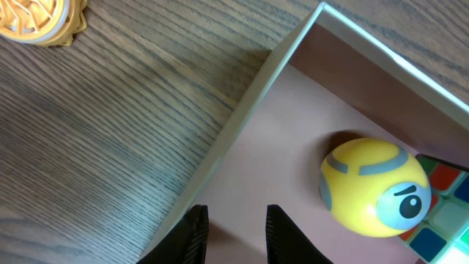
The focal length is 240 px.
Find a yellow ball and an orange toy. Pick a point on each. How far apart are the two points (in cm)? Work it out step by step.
Yellow ball: at (375, 190), depth ≈ 12.3 cm
Orange toy: at (39, 22), depth ≈ 13.5 cm
Gap across the image ≈ 20.7 cm
Depth gap = 13.5 - 12.3 = 1.2 cm
Total distance = sqrt(gap across the image^2 + depth gap^2) = sqrt(20.7^2 + 1.2^2) = 20.7 cm
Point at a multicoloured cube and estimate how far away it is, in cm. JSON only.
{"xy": [437, 238], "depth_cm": 13.2}
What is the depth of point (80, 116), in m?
0.168
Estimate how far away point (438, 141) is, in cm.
12.0
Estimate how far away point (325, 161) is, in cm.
15.1
